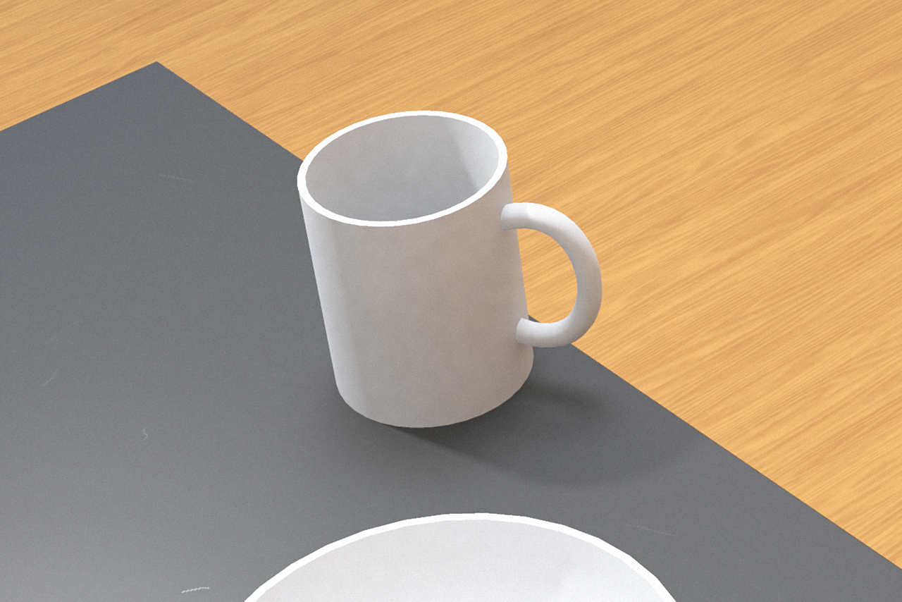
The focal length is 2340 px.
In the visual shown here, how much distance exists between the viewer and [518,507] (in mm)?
889

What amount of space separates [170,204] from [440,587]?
341 mm

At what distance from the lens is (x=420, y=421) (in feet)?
3.065

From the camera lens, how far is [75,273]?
3.474ft

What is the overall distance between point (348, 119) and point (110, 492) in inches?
62.33

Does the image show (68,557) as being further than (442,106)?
No

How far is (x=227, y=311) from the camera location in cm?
101.9

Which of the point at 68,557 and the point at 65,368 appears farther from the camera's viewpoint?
the point at 65,368

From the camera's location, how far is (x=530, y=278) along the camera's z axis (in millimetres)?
2207

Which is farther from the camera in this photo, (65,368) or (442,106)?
(442,106)

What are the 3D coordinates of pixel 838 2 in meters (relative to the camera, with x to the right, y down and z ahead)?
(0.423, -0.326, 2.558)

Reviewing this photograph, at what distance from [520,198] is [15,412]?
137.3 centimetres

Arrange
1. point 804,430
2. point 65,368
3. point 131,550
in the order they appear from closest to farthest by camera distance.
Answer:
point 131,550, point 65,368, point 804,430

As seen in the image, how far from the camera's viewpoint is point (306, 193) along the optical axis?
906mm

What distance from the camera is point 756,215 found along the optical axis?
2.245m

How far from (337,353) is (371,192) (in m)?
0.070

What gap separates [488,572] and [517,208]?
0.516 feet

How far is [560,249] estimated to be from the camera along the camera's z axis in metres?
2.239

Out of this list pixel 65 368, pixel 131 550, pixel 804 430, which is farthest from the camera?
pixel 804 430

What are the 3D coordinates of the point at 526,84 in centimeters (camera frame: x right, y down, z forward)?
(8.1, -23.0, 249.9)

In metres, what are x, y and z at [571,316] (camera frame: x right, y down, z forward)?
(0.047, 0.006, 0.922)

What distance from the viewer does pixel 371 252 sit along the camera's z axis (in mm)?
889

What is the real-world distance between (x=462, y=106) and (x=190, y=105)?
1.322 meters
